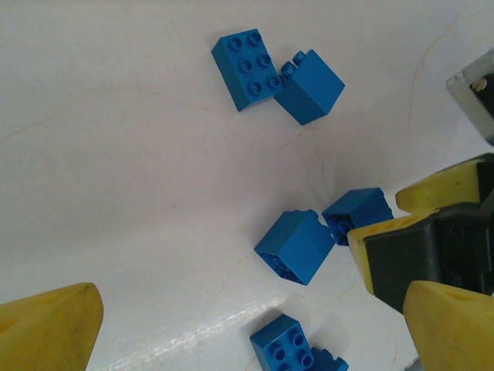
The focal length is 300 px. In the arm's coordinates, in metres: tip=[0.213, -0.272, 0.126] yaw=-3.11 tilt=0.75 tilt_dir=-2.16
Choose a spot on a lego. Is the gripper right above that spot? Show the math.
Lego: at (297, 243)
Going straight down, the gripper lands at: (169, 262)
Gap right in the picture ~ 0.075 m
Gap up in the picture ~ 0.011 m
Picture right, in the arm's axes = (cos(yaw), sin(yaw)) = (cos(-3.11), sin(-3.11)) = (-1.000, -0.032)
Picture up, in the arm's axes = (-sin(yaw), cos(yaw)) = (0.032, -1.000)
Move = gap right * picture right + gap up * picture up = 0.075 * (-1.000, -0.032) + 0.011 * (0.032, -1.000) = (-0.075, -0.013) m
New position = tip + move = (0.213, -0.272) + (-0.075, -0.013) = (0.138, -0.285) m
Distance to move = sqrt((-0.075)**2 + (-0.013)**2) = 0.076 m
Lined up (within 0.02 m)? 0.076 >= 0.02, so no
